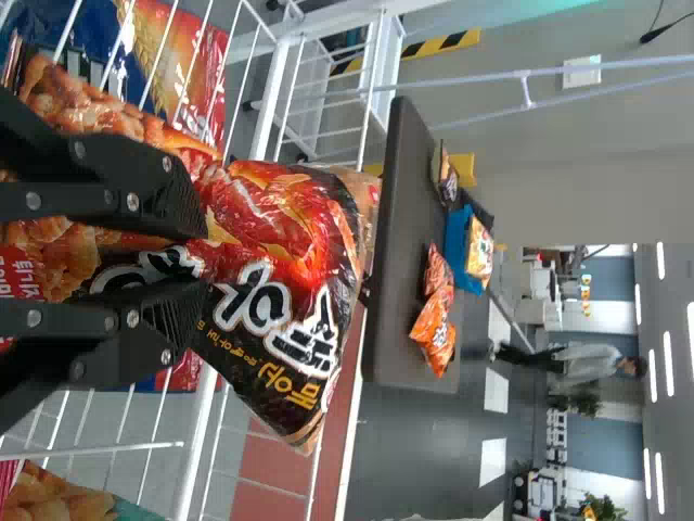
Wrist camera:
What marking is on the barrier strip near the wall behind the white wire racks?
black and yellow stripes
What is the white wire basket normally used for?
It is used for holding and displaying goods.
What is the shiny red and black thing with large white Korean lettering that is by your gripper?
a bag of packaged food
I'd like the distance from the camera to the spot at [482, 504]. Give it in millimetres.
Around 5182 millimetres.
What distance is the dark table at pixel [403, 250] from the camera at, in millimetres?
Around 1117 millimetres.
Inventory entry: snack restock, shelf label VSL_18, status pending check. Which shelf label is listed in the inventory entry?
VSL_18
